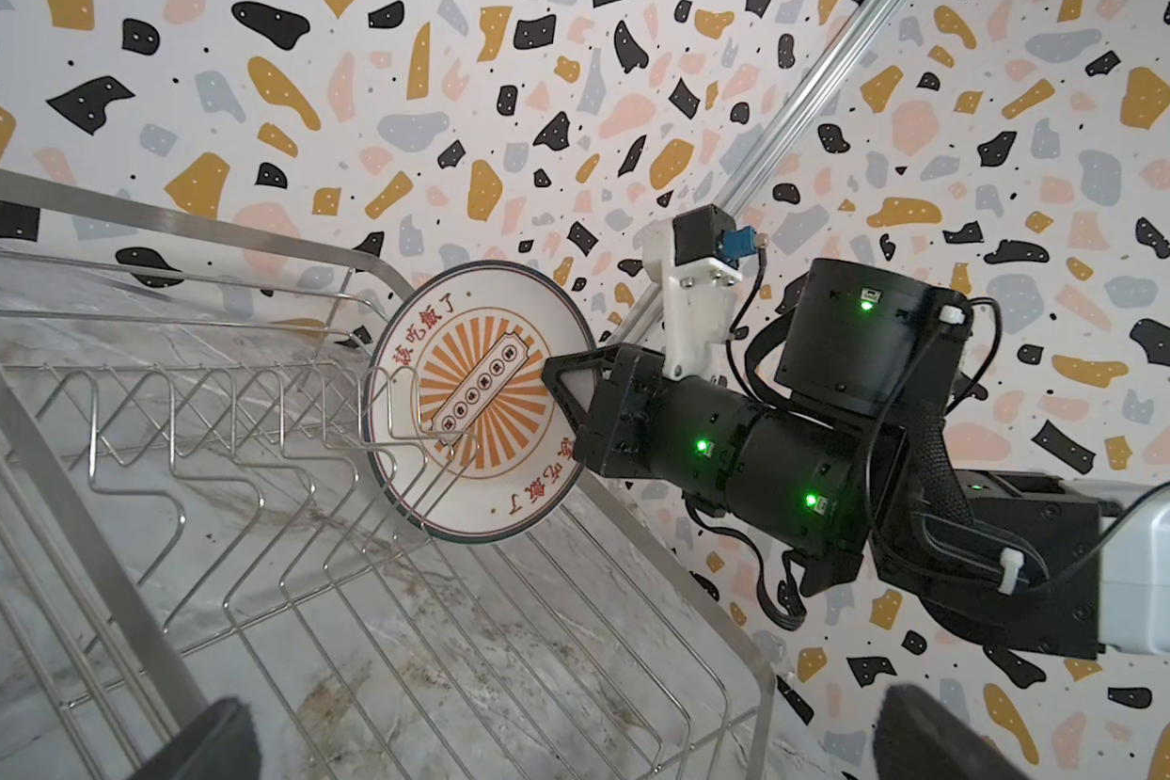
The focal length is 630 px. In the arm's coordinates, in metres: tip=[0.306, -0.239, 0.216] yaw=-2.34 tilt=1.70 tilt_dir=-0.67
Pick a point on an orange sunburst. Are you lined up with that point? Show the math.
Orange sunburst: pixel (464, 405)
Spot straight below the gripper: below the picture
Offset right in the picture ≈ -0.011 m
Offset up in the picture ≈ 0.339 m
Picture right, in the arm's axes = (cos(yaw), sin(yaw)) = (cos(-2.34), sin(-2.34)) = (-0.696, -0.718)
Picture up, in the arm's axes = (-sin(yaw), cos(yaw)) = (0.718, -0.696)
Move = offset right * picture right + offset up * picture up = -0.011 * (-0.696, -0.718) + 0.339 * (0.718, -0.696) = (0.251, -0.228) m
New position = tip + move = (0.306, -0.239) + (0.251, -0.228) = (0.557, -0.467) m
Length of the move = sqrt(0.251^2 + (-0.228)^2) = 0.339 m
Lined up (within 0.02 m)? 0.339 >= 0.02, so no
